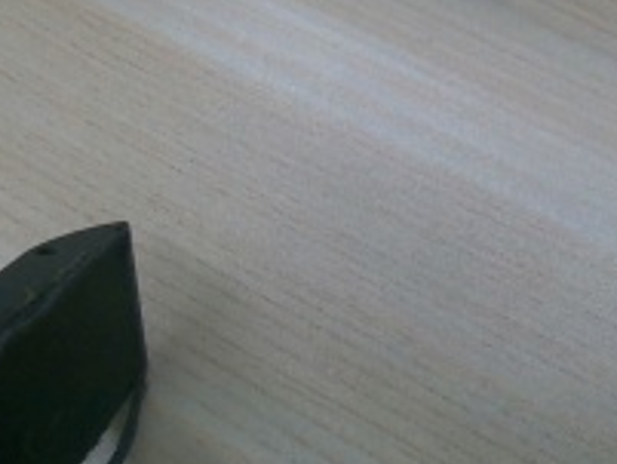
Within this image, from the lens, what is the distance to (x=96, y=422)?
8.0 centimetres

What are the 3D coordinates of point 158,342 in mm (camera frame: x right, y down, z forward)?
(-22, 16, 104)

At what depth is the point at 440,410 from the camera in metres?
0.09

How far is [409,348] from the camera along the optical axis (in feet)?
0.32

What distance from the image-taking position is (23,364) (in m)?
0.07

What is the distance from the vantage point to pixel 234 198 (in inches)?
4.43

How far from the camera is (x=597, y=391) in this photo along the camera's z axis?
92mm

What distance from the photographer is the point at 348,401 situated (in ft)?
0.32

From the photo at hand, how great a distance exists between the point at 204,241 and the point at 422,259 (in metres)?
0.04

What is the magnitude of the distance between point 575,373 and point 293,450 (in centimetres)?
4.2

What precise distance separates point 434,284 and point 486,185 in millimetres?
19

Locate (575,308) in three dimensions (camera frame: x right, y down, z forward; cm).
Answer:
(4.0, 1.2, 9.7)

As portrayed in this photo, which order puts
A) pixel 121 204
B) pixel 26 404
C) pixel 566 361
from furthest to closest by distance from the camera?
pixel 121 204 > pixel 566 361 > pixel 26 404

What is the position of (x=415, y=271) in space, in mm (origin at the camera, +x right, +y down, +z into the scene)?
(17, 6, 103)

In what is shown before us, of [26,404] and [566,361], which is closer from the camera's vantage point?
[26,404]

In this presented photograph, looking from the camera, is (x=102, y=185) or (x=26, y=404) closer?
(x=26, y=404)

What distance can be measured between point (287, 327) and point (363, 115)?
0.04 m

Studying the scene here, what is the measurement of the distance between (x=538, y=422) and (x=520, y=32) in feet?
0.23

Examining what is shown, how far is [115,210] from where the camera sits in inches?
4.50

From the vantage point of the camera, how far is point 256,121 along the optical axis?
0.12 meters

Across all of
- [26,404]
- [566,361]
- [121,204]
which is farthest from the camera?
[121,204]

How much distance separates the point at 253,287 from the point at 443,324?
30 mm

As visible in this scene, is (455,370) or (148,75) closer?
(455,370)
